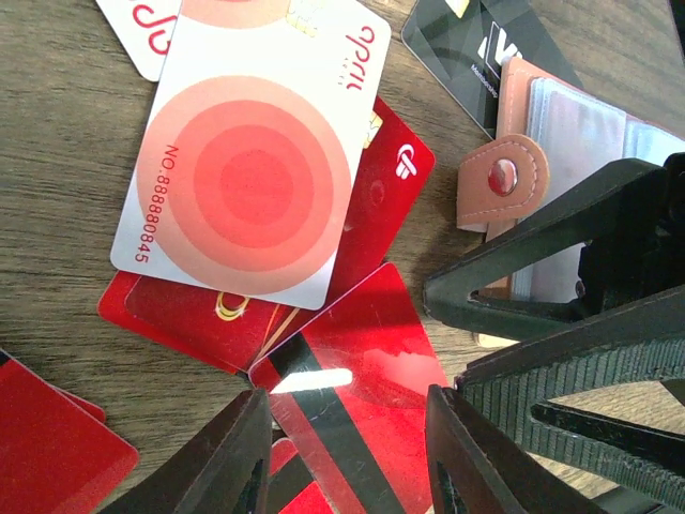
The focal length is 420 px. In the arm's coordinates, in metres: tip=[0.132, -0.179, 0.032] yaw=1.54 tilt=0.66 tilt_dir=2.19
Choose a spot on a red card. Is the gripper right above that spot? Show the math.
Red card: at (348, 380)
Going straight down, the gripper lands at: (303, 382)
Offset right in the image: about 0.015 m
Offset up in the image: about -0.002 m
Image right, in the arm's axes = (cos(yaw), sin(yaw)) = (cos(1.54), sin(1.54)) = (0.031, 1.000)
Image up, in the arm's axes = (-sin(yaw), cos(yaw)) = (-1.000, 0.031)
Move = offset right * image right + offset up * image up = 0.015 * (0.031, 1.000) + (-0.002) * (-1.000, 0.031) = (0.002, 0.015) m
Goal = tip + move = (0.132, -0.179) + (0.002, 0.015) = (0.134, -0.164) m
Distance to move = sqrt(0.002^2 + 0.015^2) = 0.015 m
Lined up (within 0.02 m)? 0.015 < 0.02, so yes
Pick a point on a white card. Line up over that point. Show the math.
White card: at (239, 197)
Going straight down, the gripper lands at: (303, 382)
Offset right in the image: about -0.018 m
Offset up in the image: about 0.050 m
Image right, in the arm's axes = (cos(yaw), sin(yaw)) = (cos(1.54), sin(1.54)) = (0.031, 1.000)
Image up, in the arm's axes = (-sin(yaw), cos(yaw)) = (-1.000, 0.031)
Move = offset right * image right + offset up * image up = -0.018 * (0.031, 1.000) + 0.050 * (-1.000, 0.031) = (-0.051, -0.016) m
Goal = tip + move = (0.132, -0.179) + (-0.051, -0.016) = (0.081, -0.195) m
Distance to move = sqrt((-0.051)^2 + (-0.016)^2) = 0.053 m
Lined up before moving (within 0.02 m)? 0.053 >= 0.02, so no
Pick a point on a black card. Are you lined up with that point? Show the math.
Black card: at (462, 40)
Going straight down, the gripper lands at: (303, 382)
Offset right in the image: about 0.061 m
Offset up in the image: about 0.107 m
Image right, in the arm's axes = (cos(yaw), sin(yaw)) = (cos(1.54), sin(1.54)) = (0.031, 1.000)
Image up, in the arm's axes = (-sin(yaw), cos(yaw)) = (-1.000, 0.031)
Move = offset right * image right + offset up * image up = 0.061 * (0.031, 1.000) + 0.107 * (-1.000, 0.031) = (-0.105, 0.064) m
Goal = tip + move = (0.132, -0.179) + (-0.105, 0.064) = (0.027, -0.115) m
Distance to move = sqrt((-0.105)^2 + 0.064^2) = 0.123 m
Lined up (within 0.02 m)? 0.123 >= 0.02, so no
